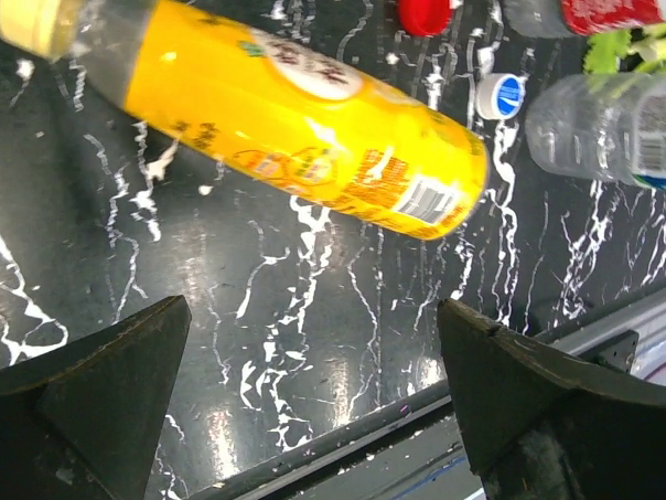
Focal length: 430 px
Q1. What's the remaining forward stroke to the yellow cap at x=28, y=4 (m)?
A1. 0.073 m.

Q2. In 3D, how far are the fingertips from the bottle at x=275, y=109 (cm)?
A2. 7.9 cm.

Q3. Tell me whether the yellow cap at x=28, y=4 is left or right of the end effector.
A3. Left.

